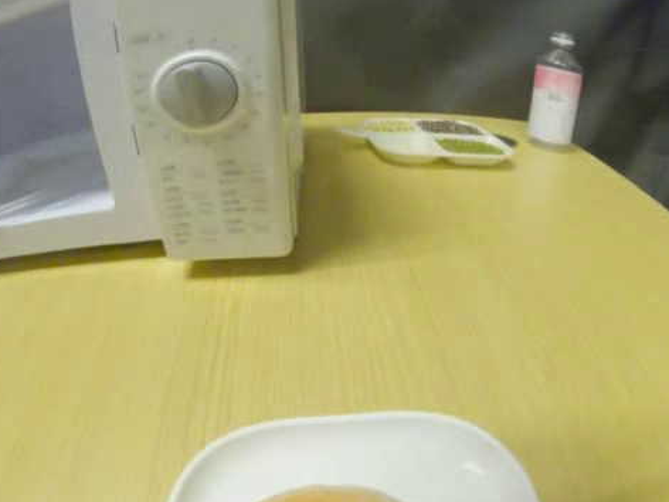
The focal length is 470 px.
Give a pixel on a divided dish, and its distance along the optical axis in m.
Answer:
(437, 141), 0.476 m

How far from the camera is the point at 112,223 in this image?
1.003 ft

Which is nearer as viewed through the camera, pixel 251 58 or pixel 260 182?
pixel 251 58

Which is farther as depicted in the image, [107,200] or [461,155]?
[461,155]

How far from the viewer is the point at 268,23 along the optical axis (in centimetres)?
20.0

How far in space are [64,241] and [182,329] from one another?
0.15 m

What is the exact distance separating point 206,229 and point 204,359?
96mm

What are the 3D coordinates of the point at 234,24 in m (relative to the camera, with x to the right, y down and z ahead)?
(-0.046, -0.130, 0.195)

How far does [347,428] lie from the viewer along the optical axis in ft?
0.57

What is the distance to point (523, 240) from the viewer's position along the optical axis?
1.076ft

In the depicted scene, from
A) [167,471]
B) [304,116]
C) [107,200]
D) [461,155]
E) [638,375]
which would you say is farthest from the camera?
[304,116]

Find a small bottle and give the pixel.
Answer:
[553, 88]

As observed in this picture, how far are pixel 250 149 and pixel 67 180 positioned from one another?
0.18 m

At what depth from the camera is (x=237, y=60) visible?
0.21m

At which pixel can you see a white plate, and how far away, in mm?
(433,468), 158 mm

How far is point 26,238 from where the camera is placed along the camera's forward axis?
0.996 feet

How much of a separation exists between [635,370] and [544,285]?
8.9 cm

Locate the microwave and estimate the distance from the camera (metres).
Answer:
[206,92], 0.213 metres

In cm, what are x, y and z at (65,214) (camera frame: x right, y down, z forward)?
(-19.7, -4.2, 29.8)

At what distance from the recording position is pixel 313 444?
169mm

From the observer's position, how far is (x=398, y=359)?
8.62 inches
